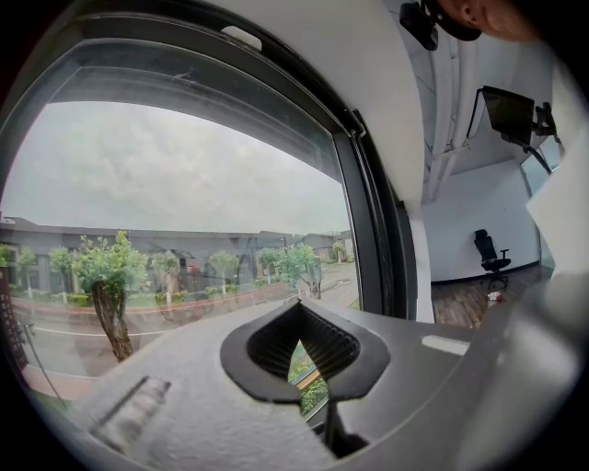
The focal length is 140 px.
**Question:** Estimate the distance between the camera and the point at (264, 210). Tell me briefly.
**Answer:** That's 22.1 cm.

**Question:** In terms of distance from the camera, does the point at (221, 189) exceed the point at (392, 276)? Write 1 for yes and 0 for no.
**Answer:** 0

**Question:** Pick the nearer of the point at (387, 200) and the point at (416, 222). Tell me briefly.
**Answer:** I'd say the point at (387, 200).

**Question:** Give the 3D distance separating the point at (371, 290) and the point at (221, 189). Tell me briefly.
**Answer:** Straight line: 41.2 cm.

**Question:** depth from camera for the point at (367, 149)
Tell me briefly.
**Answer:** The depth is 38.6 cm.

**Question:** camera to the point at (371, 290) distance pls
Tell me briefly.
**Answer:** Depth: 33.9 cm.

